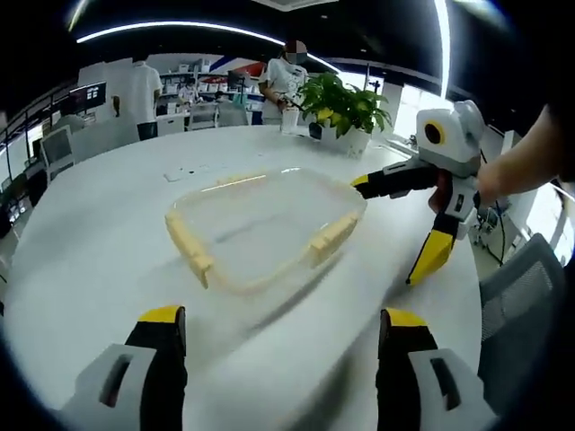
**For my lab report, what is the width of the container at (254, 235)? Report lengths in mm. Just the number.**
127

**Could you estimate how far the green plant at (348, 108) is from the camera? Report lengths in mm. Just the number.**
573

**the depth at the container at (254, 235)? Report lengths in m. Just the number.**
0.232

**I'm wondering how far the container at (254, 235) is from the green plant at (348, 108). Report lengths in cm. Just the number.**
60.8

